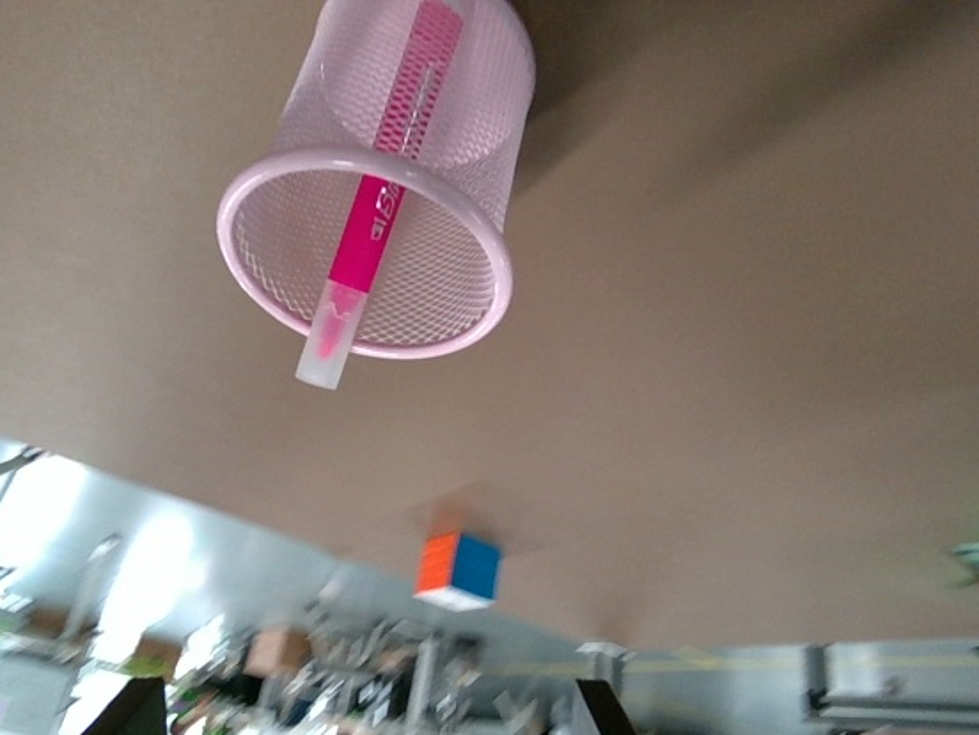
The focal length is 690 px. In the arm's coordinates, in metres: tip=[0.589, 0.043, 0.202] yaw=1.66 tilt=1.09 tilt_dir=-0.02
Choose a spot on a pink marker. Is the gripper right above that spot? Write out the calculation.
Pink marker: at (375, 238)
Where the gripper would land: (498, 88)
Offset right in the image ≈ -0.029 m
Offset up in the image ≈ -0.001 m
Image right, in the arm's axes = (cos(yaw), sin(yaw)) = (cos(1.66), sin(1.66)) = (-0.089, 0.996)
Image up, in the arm's axes = (-sin(yaw), cos(yaw)) = (-0.996, -0.089)
Move = offset right × image right + offset up × image up = -0.029 × (-0.089, 0.996) + (-0.001) × (-0.996, -0.089) = (0.004, -0.029) m
Target = tip + move = (0.589, 0.043) + (0.004, -0.029) = (0.593, 0.014) m
Distance to move = √(0.004² + (-0.029)²) = 0.029 m
Lined up (within 0.02 m)? 0.029 ≥ 0.02, so no
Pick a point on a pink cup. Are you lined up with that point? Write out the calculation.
Pink cup: at (465, 107)
Where the gripper would land: (498, 88)
Offset right in the image ≈ -0.004 m
Offset up in the image ≈ 0.042 m (as if seen from straight overhead; perspective puts the point's pixel below the landing spot)
Image right, in the arm's axes = (cos(yaw), sin(yaw)) = (cos(1.66), sin(1.66)) = (-0.089, 0.996)
Image up, in the arm's axes = (-sin(yaw), cos(yaw)) = (-0.996, -0.089)
Move = offset right × image right + offset up × image up = -0.004 × (-0.089, 0.996) + 0.042 × (-0.996, -0.089) = (-0.041, -0.008) m
Target = tip + move = (0.589, 0.043) + (-0.041, -0.008) = (0.548, 0.035) m
Distance to move = √((-0.041)² + (-0.008)²) = 0.042 m
Lined up (within 0.02 m)? 0.042 ≥ 0.02, so no
